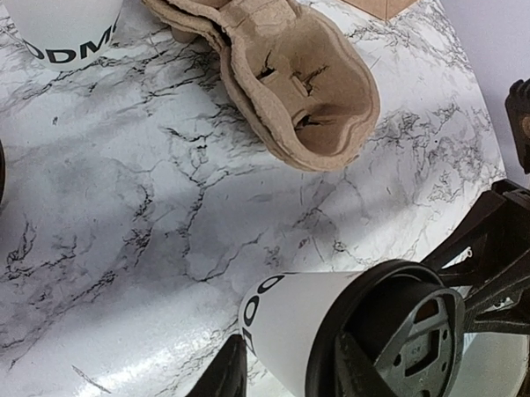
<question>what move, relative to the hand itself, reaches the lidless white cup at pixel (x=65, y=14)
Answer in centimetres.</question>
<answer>left: 10.2 / up: 12.1 / forward: 5.4</answer>
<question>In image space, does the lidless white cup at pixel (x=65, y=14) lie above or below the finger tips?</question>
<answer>above</answer>
